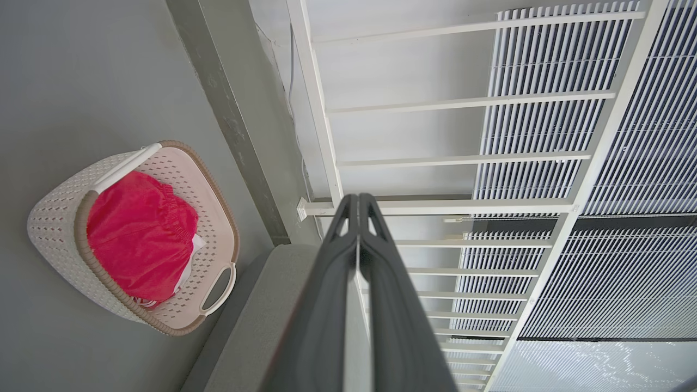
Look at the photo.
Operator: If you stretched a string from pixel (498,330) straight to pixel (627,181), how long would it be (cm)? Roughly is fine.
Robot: 92 centimetres.
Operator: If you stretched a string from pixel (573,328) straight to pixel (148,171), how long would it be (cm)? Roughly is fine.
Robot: 189 centimetres.
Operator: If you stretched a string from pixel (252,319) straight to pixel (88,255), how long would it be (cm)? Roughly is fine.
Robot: 37 centimetres.
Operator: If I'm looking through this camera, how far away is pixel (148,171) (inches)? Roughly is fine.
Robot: 18 inches.
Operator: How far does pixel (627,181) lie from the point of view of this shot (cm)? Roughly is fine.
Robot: 86 centimetres.
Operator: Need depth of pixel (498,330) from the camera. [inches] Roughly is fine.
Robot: 53 inches.
